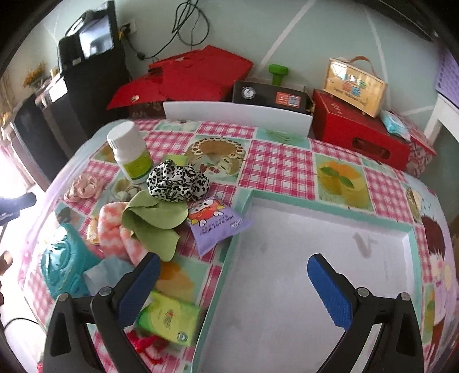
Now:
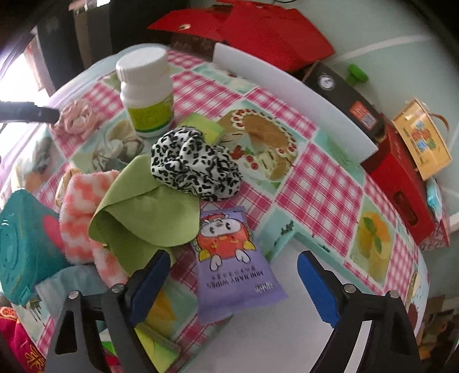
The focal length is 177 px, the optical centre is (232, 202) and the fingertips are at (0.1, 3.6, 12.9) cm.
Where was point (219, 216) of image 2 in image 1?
[200, 202]
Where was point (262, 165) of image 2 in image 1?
[221, 168]
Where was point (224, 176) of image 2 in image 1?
[193, 178]
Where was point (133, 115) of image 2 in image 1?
[127, 169]
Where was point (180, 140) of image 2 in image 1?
[161, 169]
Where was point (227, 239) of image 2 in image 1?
[206, 209]
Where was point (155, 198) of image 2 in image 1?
[158, 208]
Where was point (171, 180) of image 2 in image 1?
[164, 194]
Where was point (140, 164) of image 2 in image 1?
[143, 193]
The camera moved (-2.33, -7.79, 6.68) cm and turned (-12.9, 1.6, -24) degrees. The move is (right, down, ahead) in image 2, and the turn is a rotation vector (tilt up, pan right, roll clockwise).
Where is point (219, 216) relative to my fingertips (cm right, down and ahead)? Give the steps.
Same point in image 1: (200, 202)
Lens distortion: small
With the camera's turn undone = (200, 202) rotated by (12.9, -1.6, 24) degrees = (205, 148)
Disparity in y = 148 - 216 = -68 px
Pixels from centre = 148 - 202 = -54 px
Depth = (focal length · move down - pixels from centre · move ahead) / disparity = (177 · (-7.79) - (-54) · 6.68) / (-68) = (-1378.83 - (-360.72)) / (-68) = -1018.11 / (-68) = 15.0 cm
Right of the camera = (x - centre x) · depth / focal length = (219 - 232) · 15.0 / 177 = -1.1 cm
Down from the camera = (y - centre y) · depth / focal length = (216 - 202) · 15.0 / 177 = 1.2 cm
From the fingertips = (right, down, depth) - fingertips = (-1.1, 1.2, 15.0) - (0.1, 3.6, 12.9) = (-1.2, -2.4, 2.1) cm
Between the fingers? no
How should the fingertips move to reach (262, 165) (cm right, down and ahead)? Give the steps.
Same point in image 1: (221, 168)
Lens distortion: small
With the camera's turn undone = (221, 168) rotated by (12.9, -1.6, 24) degrees = (240, 122)
Disparity in y = 122 - 165 = -43 px
Pixels from centre = 122 - 202 = -80 px
Depth = (focal length · move down - pixels from centre · move ahead) / disparity = (177 · (-7.79) - (-80) · 6.68) / (-43) = (-1378.83 - (-534.4)) / (-43) = -844.43 / (-43) = 19.6 cm
Right of the camera = (x - centre x) · depth / focal length = (262 - 232) · 19.6 / 177 = 3.3 cm
Down from the camera = (y - centre y) · depth / focal length = (165 - 202) · 19.6 / 177 = -4.1 cm
From the fingertips = (right, down, depth) - fingertips = (3.3, -4.1, 19.6) - (0.1, 3.6, 12.9) = (3.2, -7.7, 6.7) cm
Between the fingers? no
